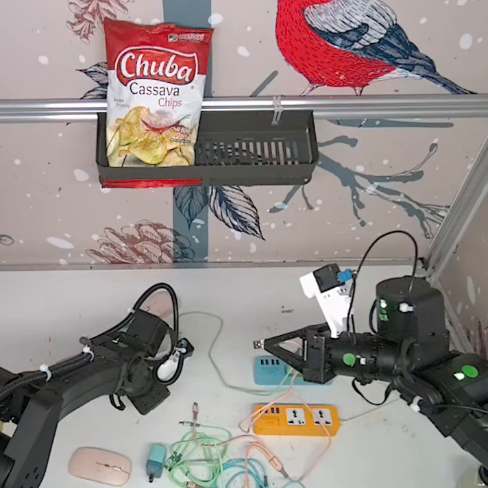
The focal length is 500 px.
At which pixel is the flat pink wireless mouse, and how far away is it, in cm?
(90, 463), 89.7 cm
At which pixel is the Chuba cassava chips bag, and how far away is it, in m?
(156, 75), 0.845 m
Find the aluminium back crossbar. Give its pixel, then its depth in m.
(203, 104), 0.888 m
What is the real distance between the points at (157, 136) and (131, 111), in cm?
6.1
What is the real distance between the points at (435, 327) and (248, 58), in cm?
62.2
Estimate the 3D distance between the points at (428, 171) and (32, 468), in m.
1.012
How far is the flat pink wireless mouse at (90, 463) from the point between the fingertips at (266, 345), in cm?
40.8
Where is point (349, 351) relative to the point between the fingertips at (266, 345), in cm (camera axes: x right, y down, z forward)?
8.4, 0.2, -9.3
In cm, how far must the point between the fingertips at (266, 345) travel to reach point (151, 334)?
19.1
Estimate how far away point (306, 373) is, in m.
0.631
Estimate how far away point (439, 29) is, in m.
0.868
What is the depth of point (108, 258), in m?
1.261
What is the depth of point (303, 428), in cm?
92.5
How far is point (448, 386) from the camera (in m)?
0.508
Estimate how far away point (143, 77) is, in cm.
84.3
